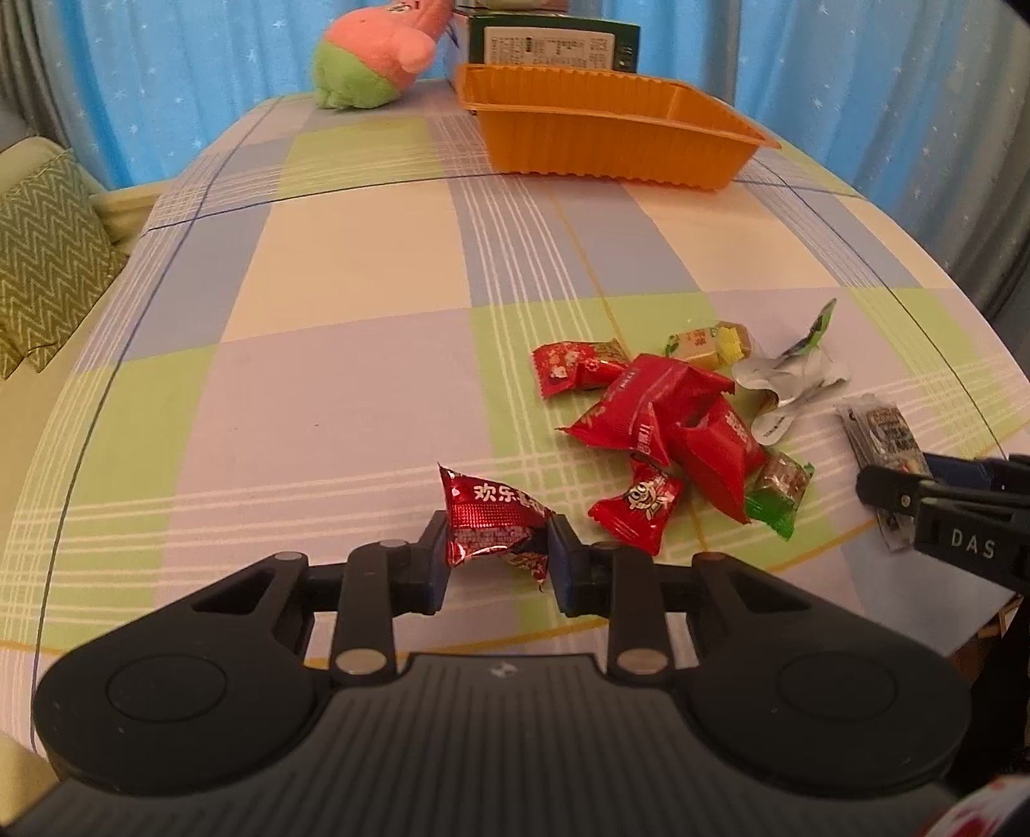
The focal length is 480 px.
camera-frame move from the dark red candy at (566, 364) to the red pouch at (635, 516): 1.9 centimeters to the right, 5.9 centimeters down and 4.8 centimeters back
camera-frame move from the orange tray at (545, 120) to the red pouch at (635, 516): 1.7 centimeters to the right, 24.8 centimeters down and 13.7 centimeters back
